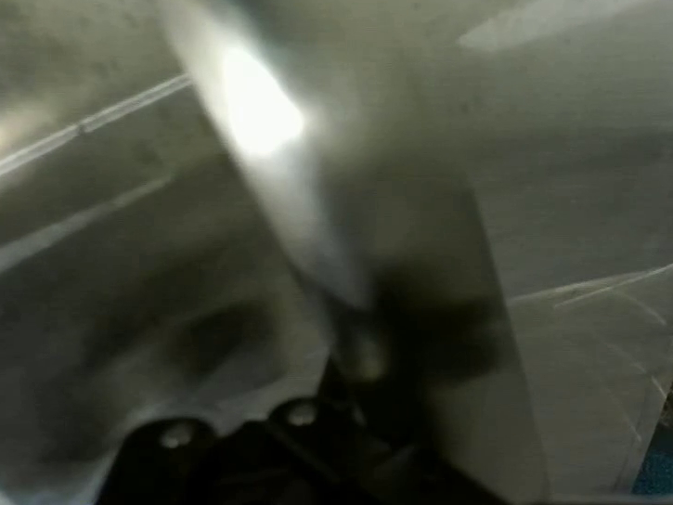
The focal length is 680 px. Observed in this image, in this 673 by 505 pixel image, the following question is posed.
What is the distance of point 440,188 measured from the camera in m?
0.107

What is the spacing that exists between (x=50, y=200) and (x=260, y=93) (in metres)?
0.046

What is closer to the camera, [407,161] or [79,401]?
[407,161]

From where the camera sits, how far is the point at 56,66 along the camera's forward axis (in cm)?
11.6

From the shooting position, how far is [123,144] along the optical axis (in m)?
0.126

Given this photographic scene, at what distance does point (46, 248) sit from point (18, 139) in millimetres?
18

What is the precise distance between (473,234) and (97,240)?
6.5cm

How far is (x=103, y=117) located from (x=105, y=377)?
4.6cm

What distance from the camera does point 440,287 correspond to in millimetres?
114

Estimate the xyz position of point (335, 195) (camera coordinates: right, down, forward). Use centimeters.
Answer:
(0.0, -0.8, 10.1)

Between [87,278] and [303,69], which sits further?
[87,278]

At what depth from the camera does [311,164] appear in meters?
0.098

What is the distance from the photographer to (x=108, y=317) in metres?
0.128

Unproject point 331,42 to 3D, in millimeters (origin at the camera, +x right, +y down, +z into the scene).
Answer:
(0, -28, 92)

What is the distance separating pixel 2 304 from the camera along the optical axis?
11.5 cm

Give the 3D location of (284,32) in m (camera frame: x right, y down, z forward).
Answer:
(-0.006, -0.028, 0.089)

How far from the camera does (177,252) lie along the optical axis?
137mm

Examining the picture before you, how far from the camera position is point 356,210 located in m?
0.103

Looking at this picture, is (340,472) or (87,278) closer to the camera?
(340,472)

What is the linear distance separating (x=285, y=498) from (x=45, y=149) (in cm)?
6.8
